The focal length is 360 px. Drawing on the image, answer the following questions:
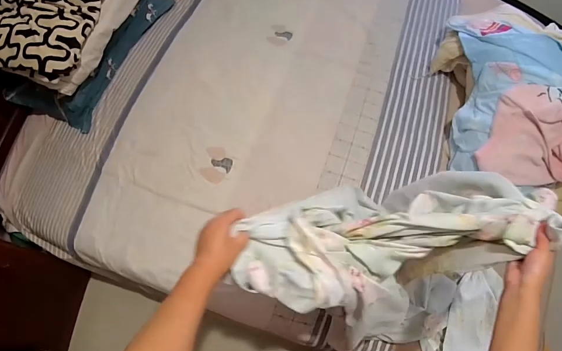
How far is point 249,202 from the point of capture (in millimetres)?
1100

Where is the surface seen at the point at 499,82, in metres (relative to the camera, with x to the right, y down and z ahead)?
(0.671, -0.321, 0.953)

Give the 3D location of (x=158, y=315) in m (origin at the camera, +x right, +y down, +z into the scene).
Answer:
(-0.170, 0.185, 0.441)

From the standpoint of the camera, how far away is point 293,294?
0.556 m

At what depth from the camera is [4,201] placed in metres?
1.174

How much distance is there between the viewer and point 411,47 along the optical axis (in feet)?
4.450

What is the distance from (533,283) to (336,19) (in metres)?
1.317

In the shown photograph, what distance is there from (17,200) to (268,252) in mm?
1190

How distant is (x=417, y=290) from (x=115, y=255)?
0.933 meters

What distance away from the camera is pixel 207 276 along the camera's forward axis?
1.706ft

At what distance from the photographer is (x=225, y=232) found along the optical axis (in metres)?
0.571

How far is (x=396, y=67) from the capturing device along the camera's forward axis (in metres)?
1.300

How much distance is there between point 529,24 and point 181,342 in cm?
141.1

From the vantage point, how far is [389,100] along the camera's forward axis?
123.1 cm

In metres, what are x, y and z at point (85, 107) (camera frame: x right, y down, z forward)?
(-0.760, -0.291, 1.244)

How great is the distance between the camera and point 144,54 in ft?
4.405

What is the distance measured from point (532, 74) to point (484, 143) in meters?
0.294
